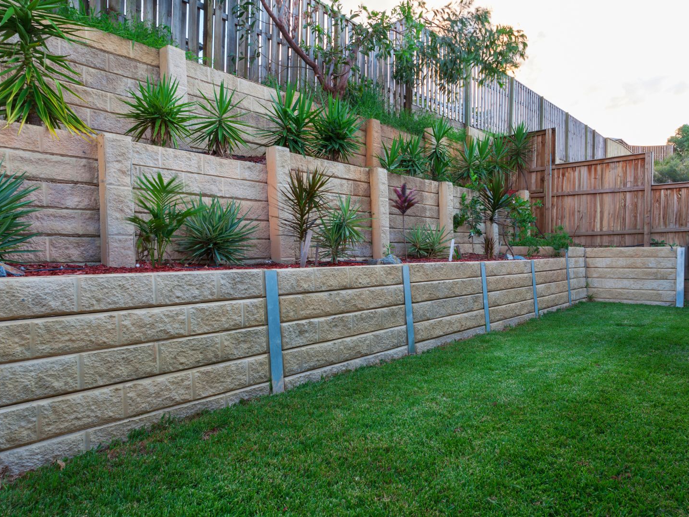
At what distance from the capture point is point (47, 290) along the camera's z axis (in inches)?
84.3

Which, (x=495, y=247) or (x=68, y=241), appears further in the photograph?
(x=495, y=247)

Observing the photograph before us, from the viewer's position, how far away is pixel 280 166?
4586 millimetres

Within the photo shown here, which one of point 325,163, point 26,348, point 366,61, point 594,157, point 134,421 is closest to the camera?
point 26,348

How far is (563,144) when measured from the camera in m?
13.0

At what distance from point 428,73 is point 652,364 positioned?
7.18m

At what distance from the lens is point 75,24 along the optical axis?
132 inches

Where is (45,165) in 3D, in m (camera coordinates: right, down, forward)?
(-2.36, -0.73, 3.18)

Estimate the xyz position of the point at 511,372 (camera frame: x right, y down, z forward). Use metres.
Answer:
(1.52, 1.04, 3.83)

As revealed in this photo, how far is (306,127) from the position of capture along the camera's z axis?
17.5 feet

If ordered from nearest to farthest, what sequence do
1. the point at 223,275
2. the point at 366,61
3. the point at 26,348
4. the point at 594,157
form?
the point at 26,348
the point at 223,275
the point at 366,61
the point at 594,157

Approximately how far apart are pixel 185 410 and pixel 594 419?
2.71 metres

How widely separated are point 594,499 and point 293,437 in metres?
1.57

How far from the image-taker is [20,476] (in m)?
1.99

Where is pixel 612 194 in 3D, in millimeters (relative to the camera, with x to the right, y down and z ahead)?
(5699, -1364, 9034)

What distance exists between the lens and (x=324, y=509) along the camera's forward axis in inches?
72.5

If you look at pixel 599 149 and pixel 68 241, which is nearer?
pixel 68 241

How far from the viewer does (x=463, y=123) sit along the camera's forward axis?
10.4 meters

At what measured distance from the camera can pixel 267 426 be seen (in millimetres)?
2607

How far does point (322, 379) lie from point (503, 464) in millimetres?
1685

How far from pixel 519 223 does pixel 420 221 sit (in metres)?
2.93

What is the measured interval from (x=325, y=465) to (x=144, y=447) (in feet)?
3.41
